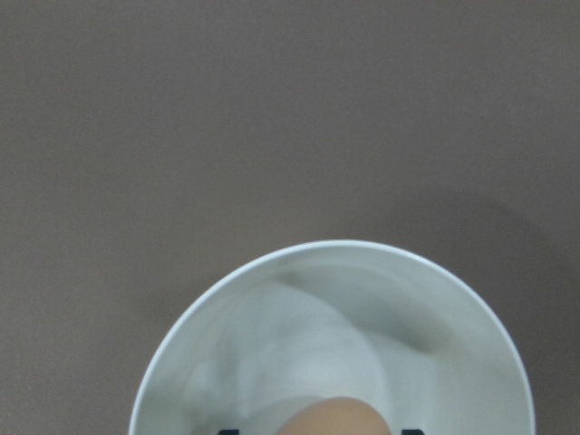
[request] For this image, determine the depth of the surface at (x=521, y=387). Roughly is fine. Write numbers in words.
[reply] twelve centimetres
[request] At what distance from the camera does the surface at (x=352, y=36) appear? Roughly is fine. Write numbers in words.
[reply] seventeen centimetres
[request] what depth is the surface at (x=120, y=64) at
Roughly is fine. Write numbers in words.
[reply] sixteen centimetres
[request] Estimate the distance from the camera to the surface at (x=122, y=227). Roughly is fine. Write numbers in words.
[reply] sixteen centimetres
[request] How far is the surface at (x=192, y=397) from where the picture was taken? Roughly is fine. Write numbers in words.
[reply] fifteen centimetres
